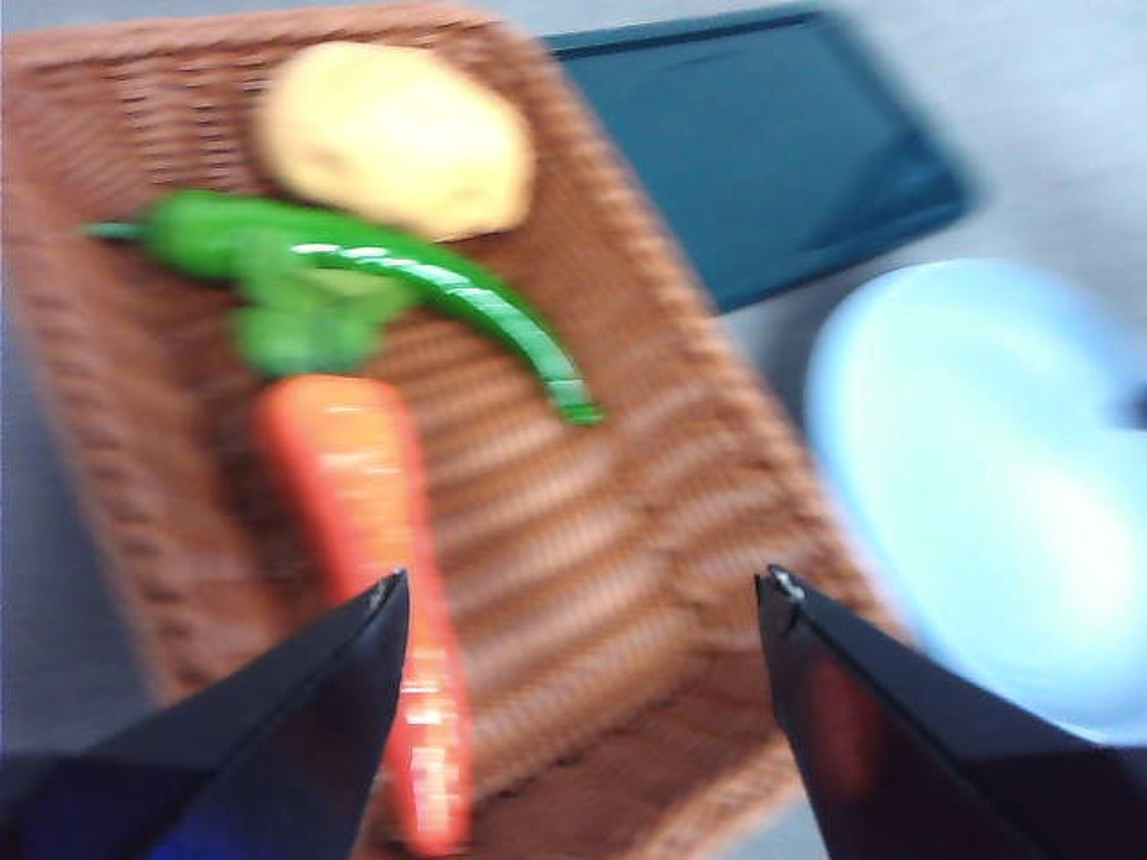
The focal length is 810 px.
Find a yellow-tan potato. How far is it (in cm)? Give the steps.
Position in the image: (388, 135)
Edges: (265, 92), (531, 178)
Span in pixels = √((531 - 265)² + (178 - 92)²) = 280 px
True span ≈ 9.8 cm
Depth = focal length × true span / span in pixels = 810 × 9.8 / 280 = 28.4 cm
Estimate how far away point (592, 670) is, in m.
0.113
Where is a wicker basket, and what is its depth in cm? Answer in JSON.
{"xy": [599, 550], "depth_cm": 29.8}
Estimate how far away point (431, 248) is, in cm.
29.3
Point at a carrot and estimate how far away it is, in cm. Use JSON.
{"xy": [336, 434], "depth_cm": 24.3}
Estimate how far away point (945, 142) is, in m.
0.481
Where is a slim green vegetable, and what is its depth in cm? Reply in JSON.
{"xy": [208, 233], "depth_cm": 26.6}
